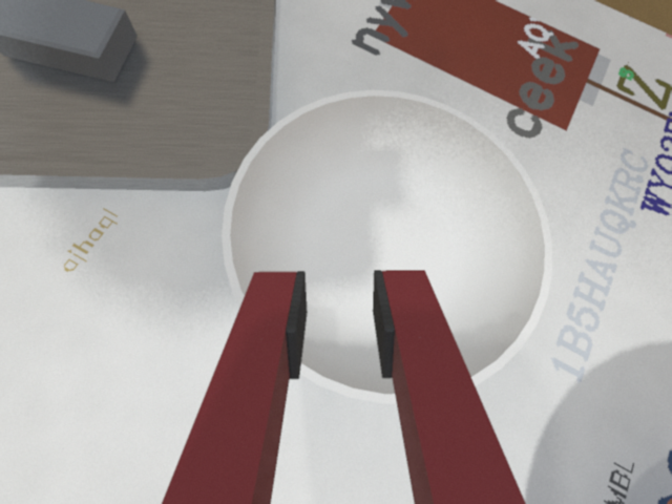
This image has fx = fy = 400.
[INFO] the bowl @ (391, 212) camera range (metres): 0.178
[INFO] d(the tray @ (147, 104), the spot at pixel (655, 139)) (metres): 0.257
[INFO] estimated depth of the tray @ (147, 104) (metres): 0.187
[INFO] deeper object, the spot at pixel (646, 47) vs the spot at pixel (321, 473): spot at pixel (646, 47)
